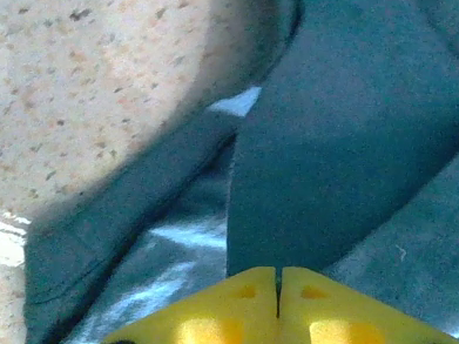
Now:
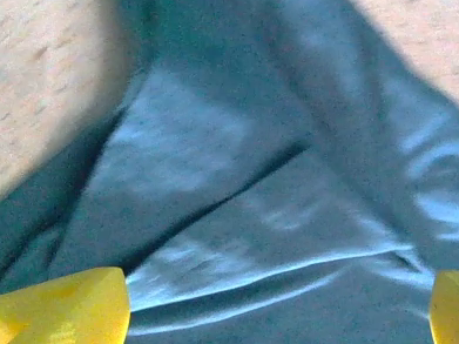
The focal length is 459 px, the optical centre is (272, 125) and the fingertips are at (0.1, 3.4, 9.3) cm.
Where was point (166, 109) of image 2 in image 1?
[307, 86]
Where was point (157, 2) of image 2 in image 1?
out of view
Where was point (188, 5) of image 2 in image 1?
out of view
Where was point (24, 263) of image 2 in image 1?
[137, 256]
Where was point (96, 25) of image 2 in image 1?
out of view
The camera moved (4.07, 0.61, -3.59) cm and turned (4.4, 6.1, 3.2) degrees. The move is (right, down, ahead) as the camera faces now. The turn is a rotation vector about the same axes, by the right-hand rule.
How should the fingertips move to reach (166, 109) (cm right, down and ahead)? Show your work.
Same point in image 1: (307, 86)
Lens distortion: small
Corrected for the turn = (307, 86) rotated by (-4.4, -6.1, -3.2) degrees = (257, 121)
Shift in x = 257 - 166 = 91 px
Pixels from centre = 257 - 272 = -15 px
Depth = (focal length × move right - pixels from centre × move ahead) / shift = (459 × 4.07 - (-15) × (-3.59)) / 91 = (1868.13 - 53.85) / 91 = 1814.28 / 91 = 19.9 cm
Right of the camera = (x - centre x) × depth / focal length = (166 - 272) × 19.9 / 459 = -4.6 cm
Down from the camera = (y - centre y) × depth / focal length = (109 - 125) × 19.9 / 459 = -0.7 cm
From the fingertips = (right, down, depth) - fingertips = (-4.6, -0.7, 19.9) - (0.1, 3.4, 9.3) = (-4.7, -4.1, 10.6) cm
Is that point where the fingertips would close? no
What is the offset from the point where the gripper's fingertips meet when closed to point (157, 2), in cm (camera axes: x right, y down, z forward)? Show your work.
Same point in image 1: out of view, so can't triangulate
Estimated depth ≈ 20.3 cm
Right of the camera = (x - centre x) × depth / focal length = (157 - 272) × 20.3 / 459 = -5.1 cm
Down from the camera = (y - centre y) × depth / focal length = (2 - 125) × 20.3 / 459 = -5.4 cm
From the fingertips = (right, down, depth) - fingertips = (-5.1, -5.4, 20.3) - (0.1, 3.4, 9.3) = (-5.2, -8.8, 11.0) cm
Is that point where the fingertips would close? no
